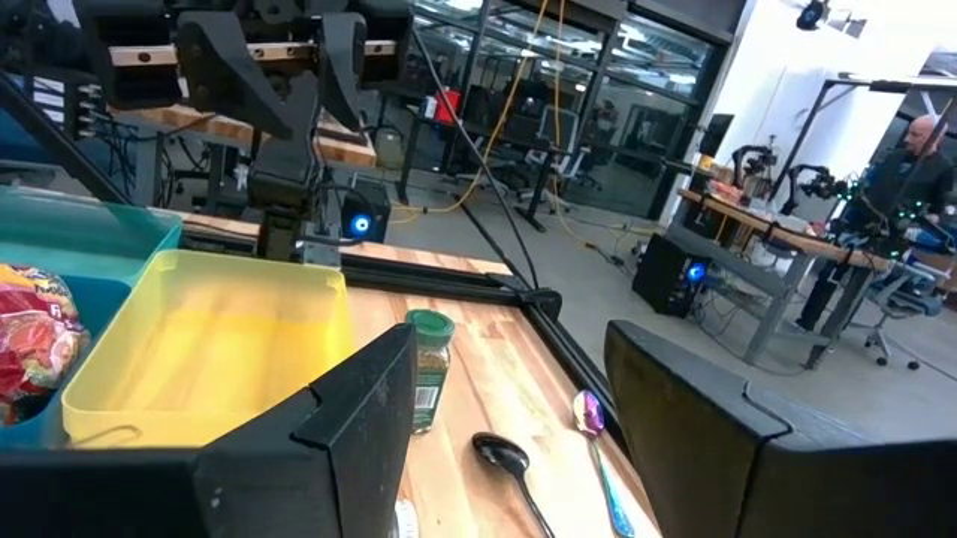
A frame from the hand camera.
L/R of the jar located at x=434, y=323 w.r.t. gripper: Left.
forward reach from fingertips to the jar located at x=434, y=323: 28.9 cm.
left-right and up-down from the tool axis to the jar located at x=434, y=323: Left: 4.8 cm, down: 14.2 cm.
